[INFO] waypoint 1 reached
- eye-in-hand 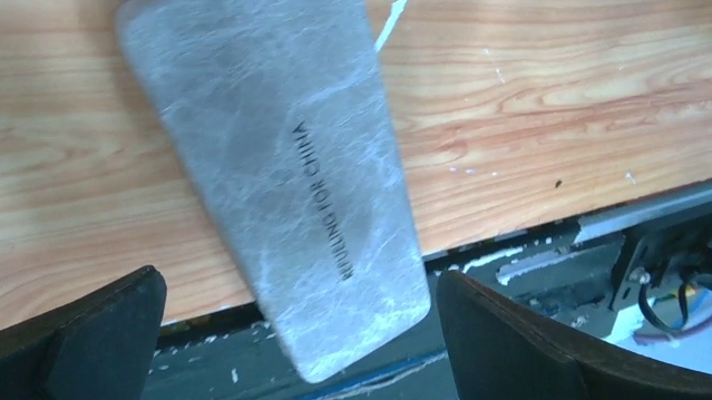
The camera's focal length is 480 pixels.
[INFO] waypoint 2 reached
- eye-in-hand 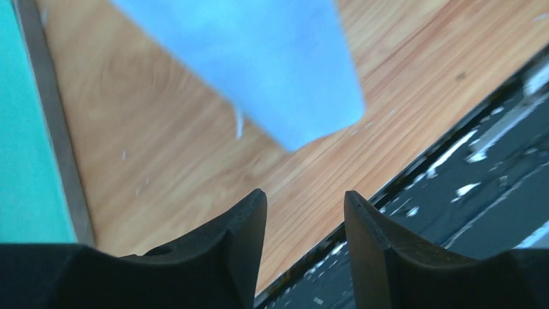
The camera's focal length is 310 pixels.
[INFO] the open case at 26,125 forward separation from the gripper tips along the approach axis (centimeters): 4
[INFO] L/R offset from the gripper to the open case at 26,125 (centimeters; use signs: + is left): +16
